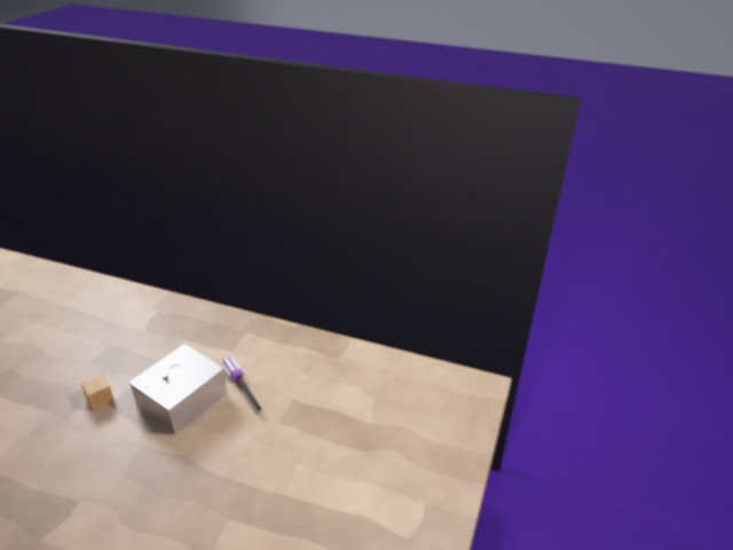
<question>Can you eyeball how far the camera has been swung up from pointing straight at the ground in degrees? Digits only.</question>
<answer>55</answer>
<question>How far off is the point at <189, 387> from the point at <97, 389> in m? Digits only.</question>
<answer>0.150</answer>
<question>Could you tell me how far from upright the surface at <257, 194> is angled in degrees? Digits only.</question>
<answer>0</answer>
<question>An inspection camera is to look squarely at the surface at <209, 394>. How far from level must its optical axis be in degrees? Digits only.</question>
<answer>0</answer>
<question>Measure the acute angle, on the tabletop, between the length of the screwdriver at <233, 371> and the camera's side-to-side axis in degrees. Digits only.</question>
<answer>57</answer>
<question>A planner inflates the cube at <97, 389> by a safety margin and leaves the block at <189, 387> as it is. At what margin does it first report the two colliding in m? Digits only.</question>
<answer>0.040</answer>
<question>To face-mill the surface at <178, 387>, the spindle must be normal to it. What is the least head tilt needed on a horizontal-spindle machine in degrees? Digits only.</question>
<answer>90</answer>
